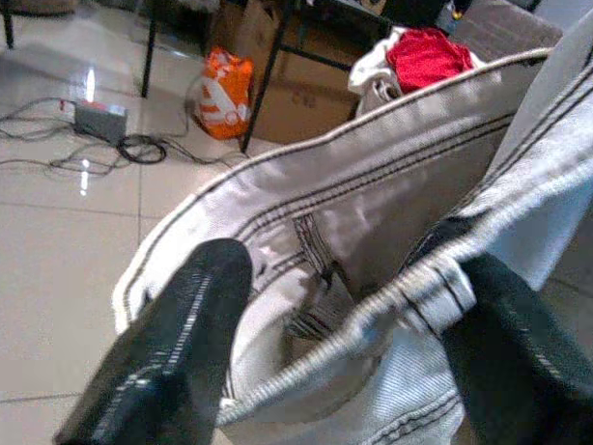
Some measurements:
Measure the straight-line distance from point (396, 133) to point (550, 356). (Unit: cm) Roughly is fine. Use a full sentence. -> Going straight from point (396, 133) to point (550, 356) covers 13cm.
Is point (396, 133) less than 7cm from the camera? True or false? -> False.
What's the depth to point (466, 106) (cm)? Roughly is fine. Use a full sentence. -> The estimated depth of point (466, 106) from the camera is 18cm.
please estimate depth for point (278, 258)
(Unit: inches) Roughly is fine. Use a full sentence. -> The estimated depth of point (278, 258) from the camera is 8in.
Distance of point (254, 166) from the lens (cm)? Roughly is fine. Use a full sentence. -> Measured from the camera, point (254, 166) is 17cm away.
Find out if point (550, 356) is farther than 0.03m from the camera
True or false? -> True.
